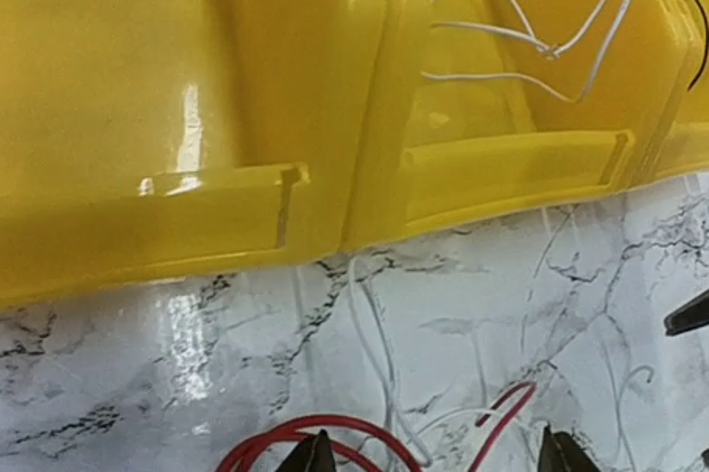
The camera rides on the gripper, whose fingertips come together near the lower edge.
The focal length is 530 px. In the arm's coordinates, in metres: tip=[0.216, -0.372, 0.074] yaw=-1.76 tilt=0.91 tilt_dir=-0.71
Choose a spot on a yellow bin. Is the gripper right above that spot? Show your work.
Yellow bin: pixel (158, 5)
Where the gripper would land: (325, 424)
Offset right in the image ≈ -0.067 m
Offset up in the image ≈ 0.126 m
Image right, in the arm's axes = (cos(yaw), sin(yaw)) = (cos(-1.76), sin(-1.76)) = (-0.188, -0.982)
Image up, in the arm's axes = (-sin(yaw), cos(yaw)) = (0.982, -0.188)
Move = offset right × image right + offset up × image up = -0.067 × (-0.188, -0.982) + 0.126 × (0.982, -0.188) = (0.136, 0.042) m
New position = tip + move = (0.216, -0.372) + (0.136, 0.042) = (0.352, -0.330) m
Length of the move = √(0.136² + 0.042²) = 0.142 m
Lined up (within 0.02 m)? 0.142 ≥ 0.02, so no
